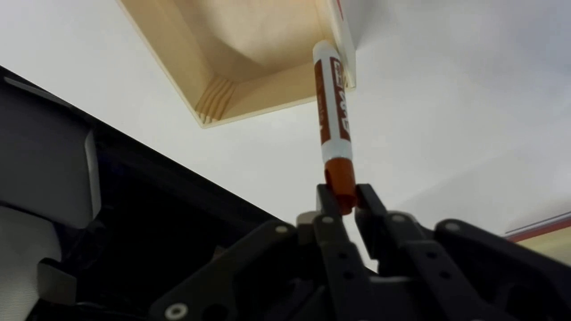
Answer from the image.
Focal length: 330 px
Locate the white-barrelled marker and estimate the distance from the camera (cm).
(332, 102), 19.0 cm
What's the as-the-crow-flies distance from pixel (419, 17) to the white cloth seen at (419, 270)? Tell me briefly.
The camera can't see the white cloth from here.
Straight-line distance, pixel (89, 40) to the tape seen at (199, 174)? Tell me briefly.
The camera can't see the tape from here.
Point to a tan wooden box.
(276, 91)
